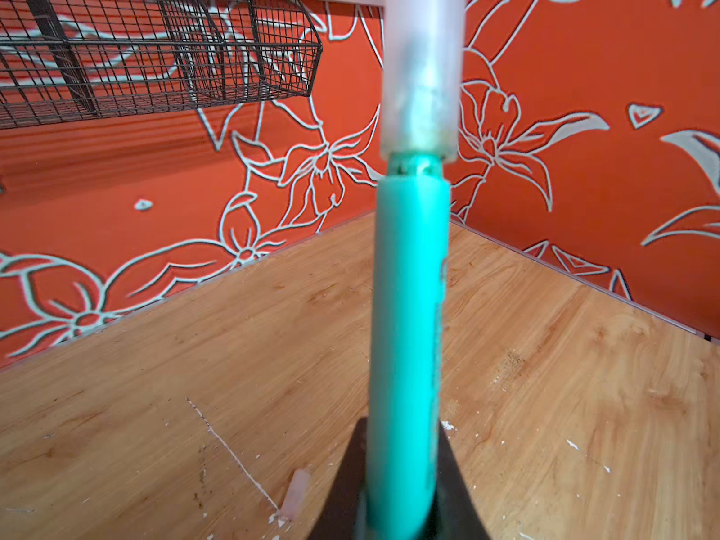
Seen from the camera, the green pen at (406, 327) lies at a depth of 2.2 in.
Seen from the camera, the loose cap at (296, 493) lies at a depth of 11.5 in.
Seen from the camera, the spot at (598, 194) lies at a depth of 19.9 in.
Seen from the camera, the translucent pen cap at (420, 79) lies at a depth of 2.0 in.
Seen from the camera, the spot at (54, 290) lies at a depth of 17.8 in.
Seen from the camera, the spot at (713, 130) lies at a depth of 14.5 in.
